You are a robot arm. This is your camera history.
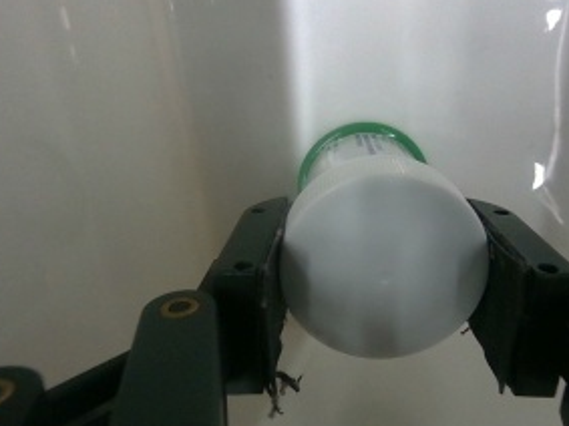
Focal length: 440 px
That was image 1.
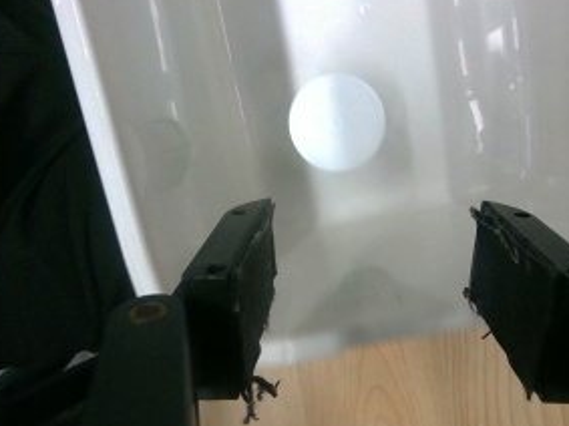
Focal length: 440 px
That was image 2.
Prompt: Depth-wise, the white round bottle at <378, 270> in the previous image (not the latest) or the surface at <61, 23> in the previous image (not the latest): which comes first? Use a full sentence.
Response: Between the white round bottle at <378, 270> in the previous image (not the latest) and the surface at <61, 23> in the previous image (not the latest), the one more in the foreground is the white round bottle at <378, 270> in the previous image (not the latest).

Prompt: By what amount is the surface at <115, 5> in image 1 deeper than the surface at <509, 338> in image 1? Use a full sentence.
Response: From the viewpoint, the surface at <115, 5> in image 1 is farther than the surface at <509, 338> in image 1 by approximately 5.4 centimeters.

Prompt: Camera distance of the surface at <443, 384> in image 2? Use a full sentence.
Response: The surface at <443, 384> in image 2 has a depth from the camera of 25.9 centimeters.

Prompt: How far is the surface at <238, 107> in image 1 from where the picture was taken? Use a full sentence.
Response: The surface at <238, 107> in image 1 appears at a camera distance of 13.4 centimeters.

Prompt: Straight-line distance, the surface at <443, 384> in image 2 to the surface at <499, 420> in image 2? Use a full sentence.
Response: Measured point to point, the surface at <443, 384> in image 2 and the surface at <499, 420> in image 2 are 4.5 centimeters apart.

